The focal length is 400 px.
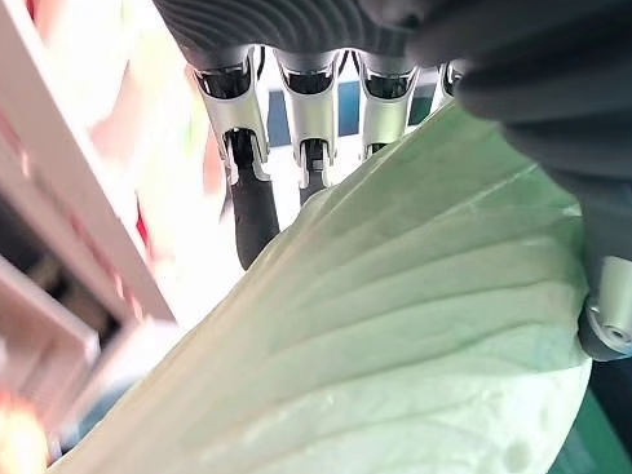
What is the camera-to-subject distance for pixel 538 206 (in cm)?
9.4

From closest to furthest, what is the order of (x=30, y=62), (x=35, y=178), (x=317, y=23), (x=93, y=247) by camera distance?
(x=317, y=23) < (x=30, y=62) < (x=35, y=178) < (x=93, y=247)

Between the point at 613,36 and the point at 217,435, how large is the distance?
92 mm

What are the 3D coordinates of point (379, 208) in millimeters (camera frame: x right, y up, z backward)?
(15, 7, -97)

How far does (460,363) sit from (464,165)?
0.047 m

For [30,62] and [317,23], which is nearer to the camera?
[317,23]

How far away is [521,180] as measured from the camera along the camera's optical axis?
0.095 m

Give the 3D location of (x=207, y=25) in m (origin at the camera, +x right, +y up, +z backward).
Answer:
(-0.022, 0.043, -0.090)

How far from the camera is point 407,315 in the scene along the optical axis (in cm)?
8.9

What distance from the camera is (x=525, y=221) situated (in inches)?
3.67

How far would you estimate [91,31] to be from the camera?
0.441 metres

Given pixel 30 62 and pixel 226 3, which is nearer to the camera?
pixel 226 3

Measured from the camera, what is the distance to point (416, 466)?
3.21 inches

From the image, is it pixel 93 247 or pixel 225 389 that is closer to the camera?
pixel 225 389

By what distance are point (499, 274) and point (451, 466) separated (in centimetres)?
4.4

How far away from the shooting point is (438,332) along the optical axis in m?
0.088

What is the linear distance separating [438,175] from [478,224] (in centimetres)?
1.5

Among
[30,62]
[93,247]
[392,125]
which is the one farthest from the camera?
[93,247]

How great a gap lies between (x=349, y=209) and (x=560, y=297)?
54mm

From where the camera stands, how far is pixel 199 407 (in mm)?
86

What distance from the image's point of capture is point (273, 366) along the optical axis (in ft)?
0.288

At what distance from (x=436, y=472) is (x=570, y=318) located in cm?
4.8

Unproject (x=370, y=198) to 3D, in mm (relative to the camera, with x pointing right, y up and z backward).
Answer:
(13, 9, -98)
